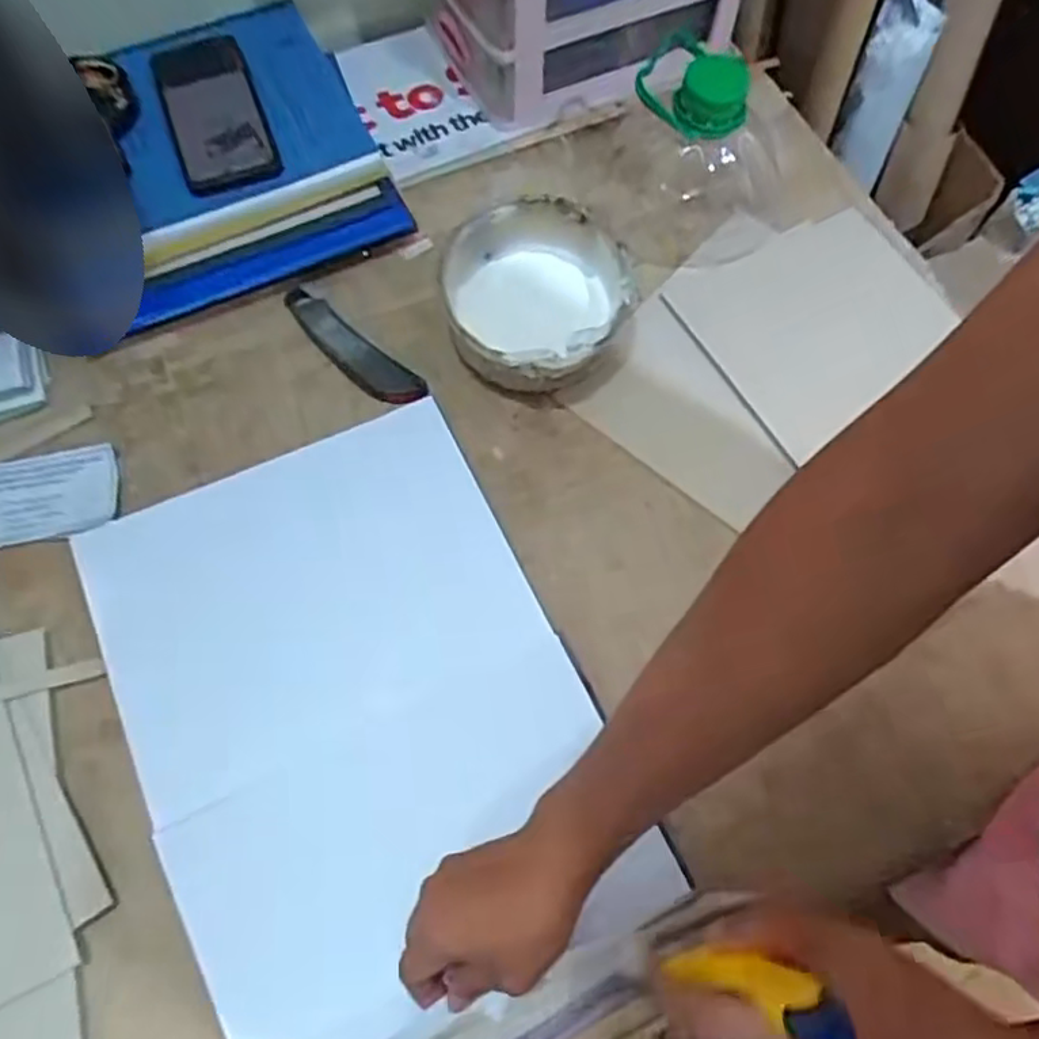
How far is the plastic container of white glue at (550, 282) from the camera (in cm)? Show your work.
Opposite edges: (537, 196), (537, 393)
Physical span across the line of sight ≈ 15.4 cm
Apparent span = 393 - 196 = 197 px
Focal length ≈ 780 px
Distance = focal length × physical span / apparent span = 780 × 15.4 / 197 = 61.0 cm
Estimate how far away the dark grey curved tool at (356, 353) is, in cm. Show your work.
Opposite edges: (285, 295), (416, 401)
Physical span across the line of sight ≈ 13.5 cm
Apparent span = √((416 - 285)² + (401 - 295)²) = 169 px
Distance = focal length × physical span / apparent span = 780 × 13.5 / 169 = 62.3 cm
